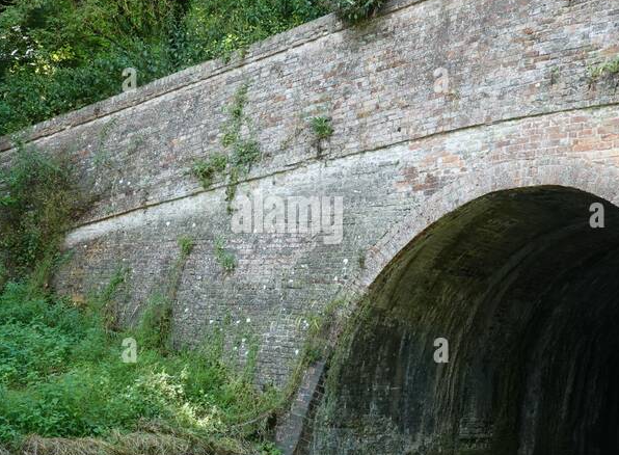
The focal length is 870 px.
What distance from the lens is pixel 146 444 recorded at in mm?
8630

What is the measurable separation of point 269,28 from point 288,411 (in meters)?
7.51

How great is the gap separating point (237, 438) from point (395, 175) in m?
3.43

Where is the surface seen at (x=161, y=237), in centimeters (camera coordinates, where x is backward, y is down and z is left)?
(-1251, 15, 214)

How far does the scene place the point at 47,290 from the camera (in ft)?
45.8

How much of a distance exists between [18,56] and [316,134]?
36.6ft

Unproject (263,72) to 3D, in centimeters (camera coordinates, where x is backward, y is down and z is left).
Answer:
(-1142, -202, 61)

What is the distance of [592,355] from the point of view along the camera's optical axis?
1309 cm

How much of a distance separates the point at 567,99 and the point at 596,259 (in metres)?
3.75

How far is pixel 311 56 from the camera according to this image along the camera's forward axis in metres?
10.8

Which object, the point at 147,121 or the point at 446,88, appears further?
the point at 147,121

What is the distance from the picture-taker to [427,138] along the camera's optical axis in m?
9.39

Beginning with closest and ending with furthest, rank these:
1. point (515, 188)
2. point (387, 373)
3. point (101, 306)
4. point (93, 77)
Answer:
point (515, 188) < point (387, 373) < point (101, 306) < point (93, 77)

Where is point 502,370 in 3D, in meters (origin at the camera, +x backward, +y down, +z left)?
(-11.80, 1.94, -2.61)

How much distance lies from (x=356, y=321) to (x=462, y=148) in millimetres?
2257

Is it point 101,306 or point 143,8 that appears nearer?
point 101,306

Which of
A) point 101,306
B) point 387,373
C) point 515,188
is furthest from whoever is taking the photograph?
point 101,306

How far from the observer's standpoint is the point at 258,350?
1059 cm

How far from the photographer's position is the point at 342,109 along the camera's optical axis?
10.3 m

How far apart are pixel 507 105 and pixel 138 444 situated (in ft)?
16.4

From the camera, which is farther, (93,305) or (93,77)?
(93,77)

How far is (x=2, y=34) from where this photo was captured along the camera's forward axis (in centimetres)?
1887

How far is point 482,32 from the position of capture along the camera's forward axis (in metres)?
9.12
